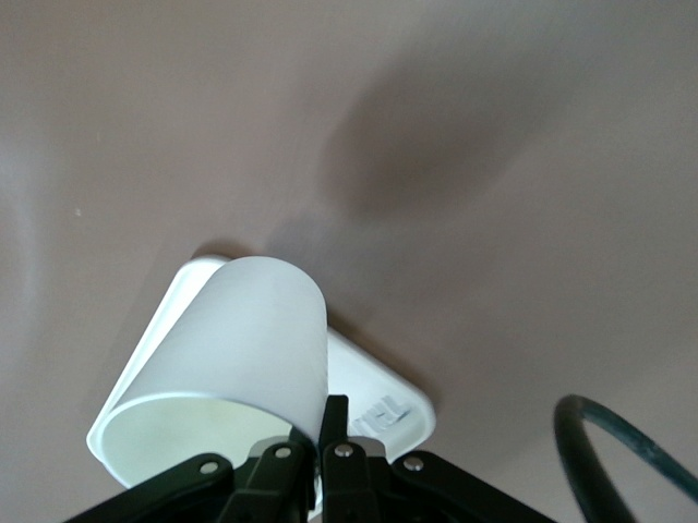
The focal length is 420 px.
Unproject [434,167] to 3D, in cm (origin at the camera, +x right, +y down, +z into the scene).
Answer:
(4.7, -5.4, 23.8)

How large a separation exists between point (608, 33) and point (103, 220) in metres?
0.324

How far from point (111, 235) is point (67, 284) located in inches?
2.91

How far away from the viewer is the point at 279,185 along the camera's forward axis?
261 millimetres

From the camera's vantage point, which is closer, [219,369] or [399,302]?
[219,369]

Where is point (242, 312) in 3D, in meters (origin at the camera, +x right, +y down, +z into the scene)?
(-0.039, 0.017, 0.151)

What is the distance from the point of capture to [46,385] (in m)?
0.406

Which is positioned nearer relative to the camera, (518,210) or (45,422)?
(518,210)

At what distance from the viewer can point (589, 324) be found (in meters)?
0.263

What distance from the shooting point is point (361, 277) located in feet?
0.920

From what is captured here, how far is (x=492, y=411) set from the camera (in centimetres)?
31.2

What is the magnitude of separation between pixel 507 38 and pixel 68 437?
20.97 inches

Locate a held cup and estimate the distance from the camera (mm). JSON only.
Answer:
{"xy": [236, 360], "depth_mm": 127}

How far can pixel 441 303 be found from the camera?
278 mm

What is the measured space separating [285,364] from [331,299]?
158mm

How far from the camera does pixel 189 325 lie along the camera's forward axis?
0.473ft

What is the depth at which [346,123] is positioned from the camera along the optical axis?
0.774 ft
